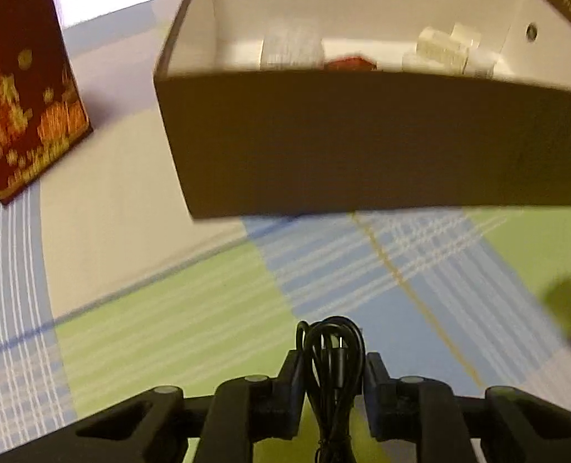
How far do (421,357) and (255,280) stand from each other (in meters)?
0.111

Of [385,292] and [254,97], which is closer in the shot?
[254,97]

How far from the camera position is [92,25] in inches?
18.70

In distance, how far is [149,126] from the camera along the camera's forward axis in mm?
343

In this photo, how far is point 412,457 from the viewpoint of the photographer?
0.619 ft

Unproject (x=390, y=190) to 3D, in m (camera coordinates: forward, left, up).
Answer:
(0.266, -0.069, 0.028)

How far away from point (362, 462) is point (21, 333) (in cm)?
22.9

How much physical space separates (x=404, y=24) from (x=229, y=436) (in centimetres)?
44.7

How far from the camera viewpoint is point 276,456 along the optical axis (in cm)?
19.3

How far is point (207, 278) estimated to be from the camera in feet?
0.846

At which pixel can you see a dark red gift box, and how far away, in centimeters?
(7, 106), 24.5 centimeters

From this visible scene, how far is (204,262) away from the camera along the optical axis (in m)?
0.265

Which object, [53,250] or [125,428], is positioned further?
[53,250]

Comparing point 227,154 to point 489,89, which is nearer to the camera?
point 489,89

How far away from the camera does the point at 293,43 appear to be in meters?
0.379

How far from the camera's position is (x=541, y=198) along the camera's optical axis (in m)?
0.279

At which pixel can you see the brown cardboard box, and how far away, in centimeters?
[402,150], 23.5 centimeters

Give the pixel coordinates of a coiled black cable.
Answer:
(333, 351)

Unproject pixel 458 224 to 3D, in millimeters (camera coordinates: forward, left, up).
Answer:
(280, -123, 6)

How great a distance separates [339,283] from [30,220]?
0.244m
